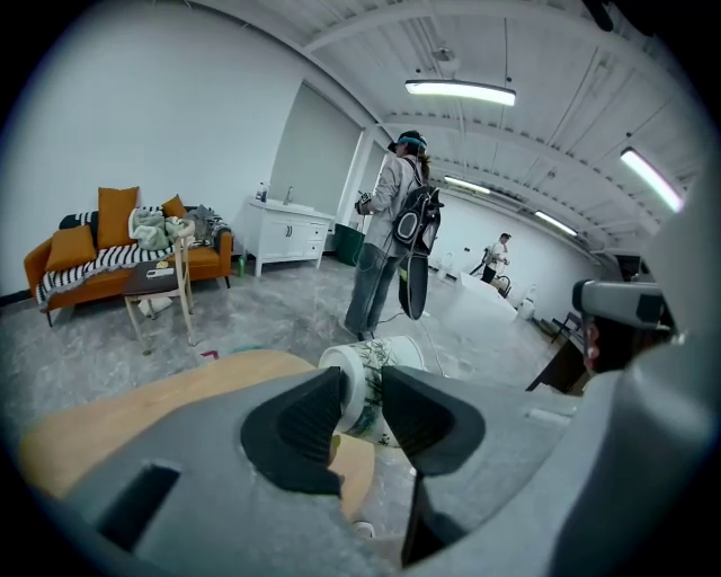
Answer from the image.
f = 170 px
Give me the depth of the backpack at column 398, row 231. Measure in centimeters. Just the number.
100
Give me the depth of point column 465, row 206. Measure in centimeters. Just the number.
458
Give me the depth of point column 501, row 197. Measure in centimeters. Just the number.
352
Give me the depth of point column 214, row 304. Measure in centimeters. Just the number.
112
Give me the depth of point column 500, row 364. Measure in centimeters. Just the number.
151
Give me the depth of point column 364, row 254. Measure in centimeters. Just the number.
114
